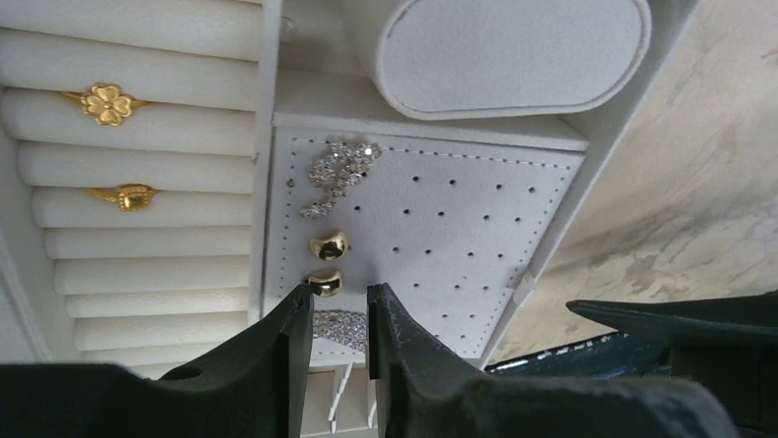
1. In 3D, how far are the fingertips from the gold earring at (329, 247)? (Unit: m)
0.021 metres.
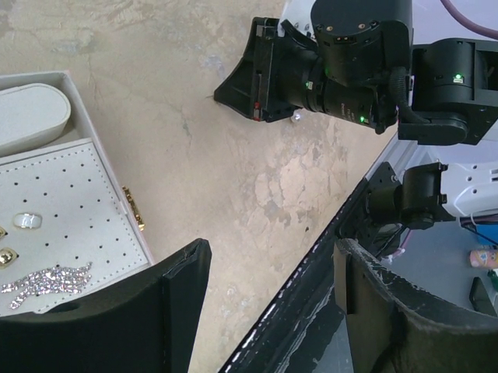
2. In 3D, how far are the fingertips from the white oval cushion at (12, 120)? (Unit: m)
0.201 metres.
